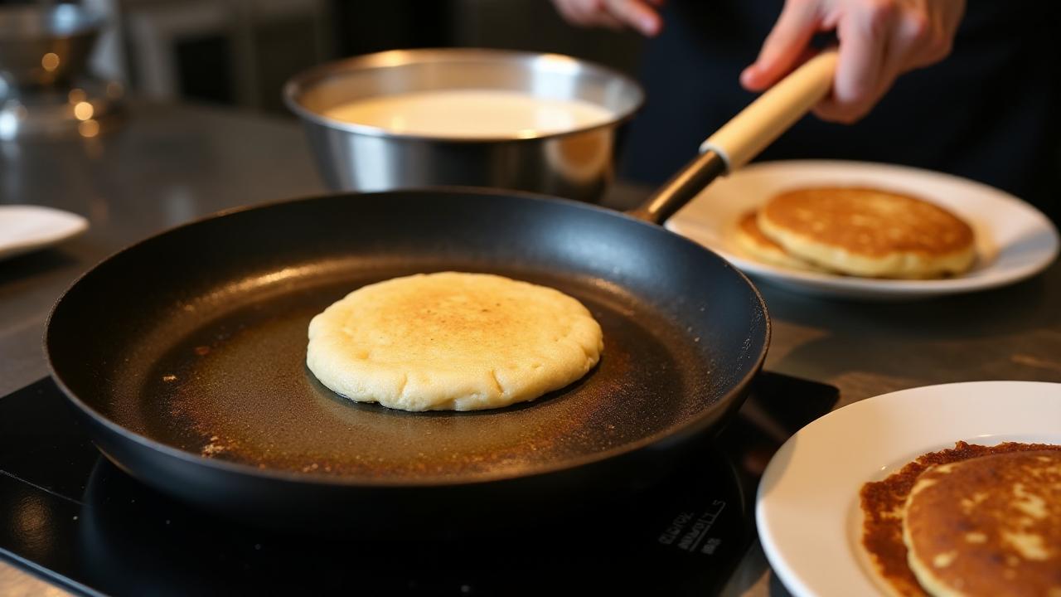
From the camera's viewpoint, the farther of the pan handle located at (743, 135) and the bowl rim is the bowl rim.
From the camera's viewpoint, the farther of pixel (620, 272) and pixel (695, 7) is pixel (695, 7).
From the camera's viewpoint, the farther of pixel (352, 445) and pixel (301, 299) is pixel (301, 299).
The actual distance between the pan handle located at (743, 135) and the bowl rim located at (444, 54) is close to 24.6 centimetres.
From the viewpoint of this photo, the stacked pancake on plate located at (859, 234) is 69.4 centimetres away.
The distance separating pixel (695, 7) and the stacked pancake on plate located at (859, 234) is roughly 28.2 centimetres.
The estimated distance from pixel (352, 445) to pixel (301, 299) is 13.2 centimetres.
